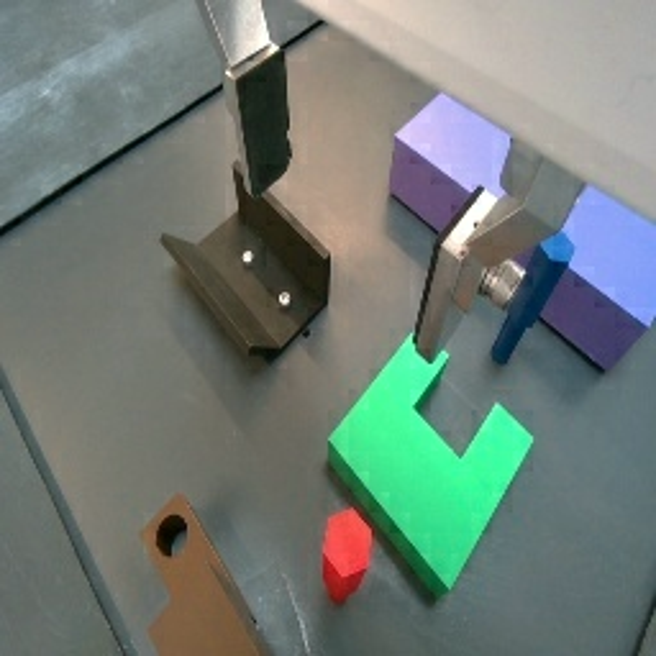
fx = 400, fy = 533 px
Prompt: Could you check which is nearer to the camera, the thin blue peg at (526, 298) or the dark fixture at (252, 278)?
Response: thin blue peg

Prompt: How far is the spot at (242, 62) from me, looking through this camera? In centimeters, please. Just the number.
Response: 14.6

Prompt: Compute the depth of the spot at (536, 611) in camera coordinates. In centimeters, please. Just the number.
Response: 25.3

Prompt: Is the spot at (247, 175) less than 10 cm away from where the picture was taken?
Response: No

Prompt: What's the camera's distance to the spot at (295, 44)? In centimeters, please. Just the number.
Response: 53.4

Prompt: Range to the spot at (155, 629)? In centimeters, please. Just the number.
Response: 16.0

Prompt: What's the camera's distance to the spot at (55, 196)? In centimeters, please. Just the number.
Response: 41.0

